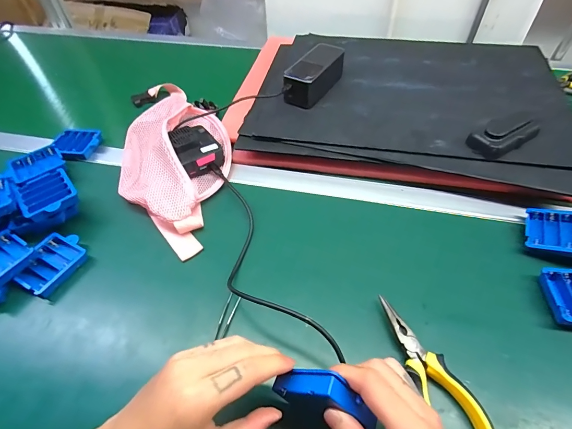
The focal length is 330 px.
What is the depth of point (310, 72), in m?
0.537
